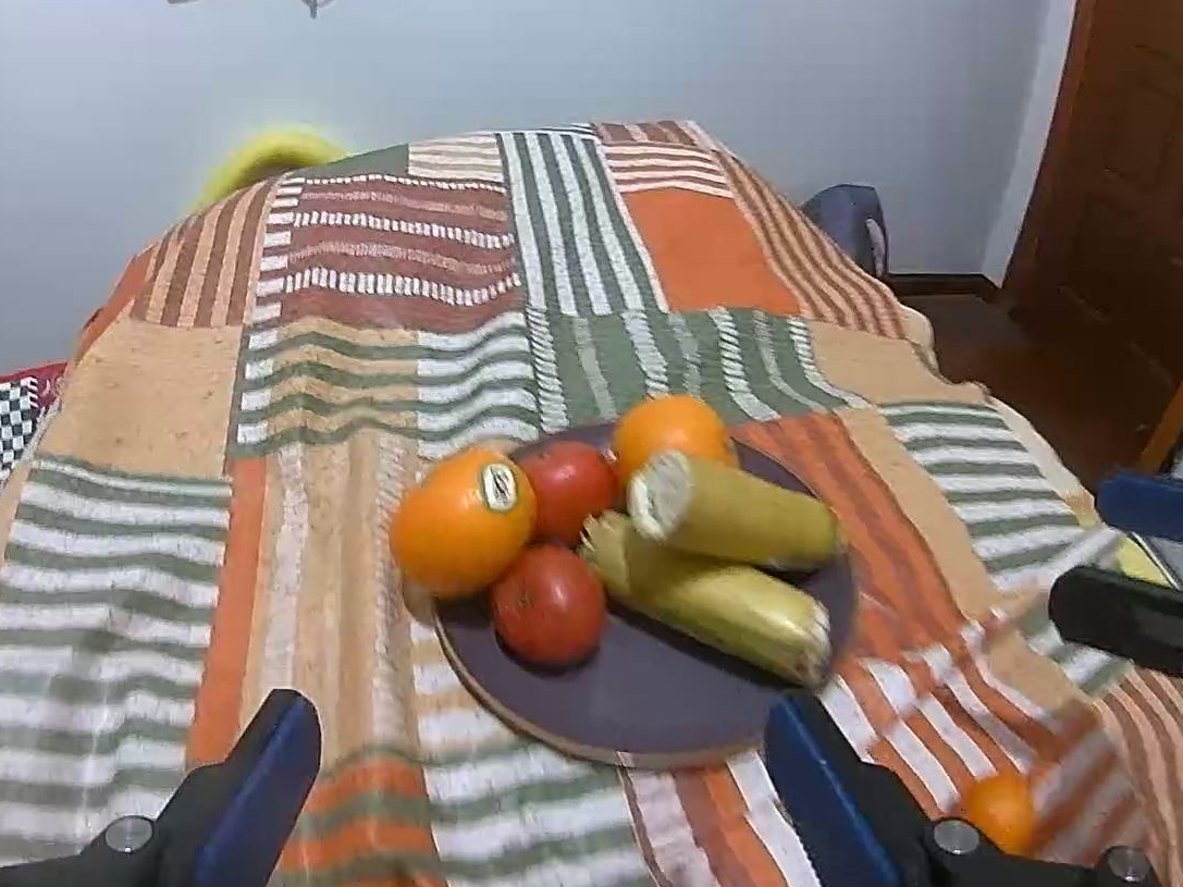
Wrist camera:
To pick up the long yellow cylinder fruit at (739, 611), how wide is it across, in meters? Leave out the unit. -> 0.033
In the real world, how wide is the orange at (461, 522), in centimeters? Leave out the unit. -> 6.0
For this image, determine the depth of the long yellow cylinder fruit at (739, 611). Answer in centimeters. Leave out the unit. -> 25.7
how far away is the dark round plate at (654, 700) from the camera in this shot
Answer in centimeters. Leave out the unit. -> 26.4
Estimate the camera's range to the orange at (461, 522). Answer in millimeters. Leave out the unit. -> 251
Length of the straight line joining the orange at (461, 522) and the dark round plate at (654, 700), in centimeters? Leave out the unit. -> 10.6
